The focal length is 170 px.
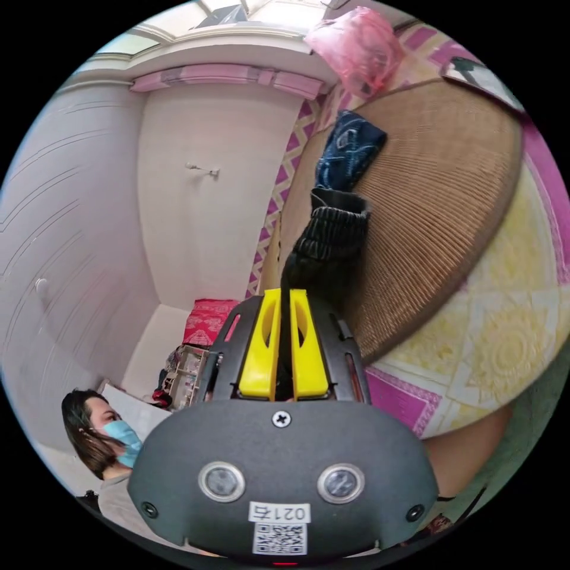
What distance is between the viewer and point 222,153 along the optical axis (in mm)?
1471

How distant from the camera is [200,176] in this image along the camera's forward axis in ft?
5.360

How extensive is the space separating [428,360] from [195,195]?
2.517 m

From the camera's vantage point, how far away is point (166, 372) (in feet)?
7.387

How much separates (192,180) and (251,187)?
2.592ft

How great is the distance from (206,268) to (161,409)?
225.7 cm

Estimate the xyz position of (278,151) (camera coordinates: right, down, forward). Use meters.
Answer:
(-0.104, -1.516, 1.469)

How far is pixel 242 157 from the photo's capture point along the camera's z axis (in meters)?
1.521

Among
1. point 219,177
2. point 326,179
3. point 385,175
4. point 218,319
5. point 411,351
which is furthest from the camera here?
point 218,319

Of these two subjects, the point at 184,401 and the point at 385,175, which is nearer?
the point at 385,175

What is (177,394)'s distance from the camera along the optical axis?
218.1cm

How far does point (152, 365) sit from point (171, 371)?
542 mm

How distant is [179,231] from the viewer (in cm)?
214.9

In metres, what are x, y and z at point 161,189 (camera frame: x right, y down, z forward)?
(-1.727, -1.393, 1.682)

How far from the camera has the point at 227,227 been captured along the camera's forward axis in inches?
83.62

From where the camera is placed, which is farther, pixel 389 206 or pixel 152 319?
pixel 152 319

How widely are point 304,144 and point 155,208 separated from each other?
2209 mm

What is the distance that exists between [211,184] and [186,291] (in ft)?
6.876

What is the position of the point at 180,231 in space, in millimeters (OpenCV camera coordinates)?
(-1597, -889, 2141)

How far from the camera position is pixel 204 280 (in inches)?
109.14

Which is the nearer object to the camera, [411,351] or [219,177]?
[411,351]

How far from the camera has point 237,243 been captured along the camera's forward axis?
7.476 feet

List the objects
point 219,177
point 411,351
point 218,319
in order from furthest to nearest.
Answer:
point 218,319 > point 219,177 > point 411,351
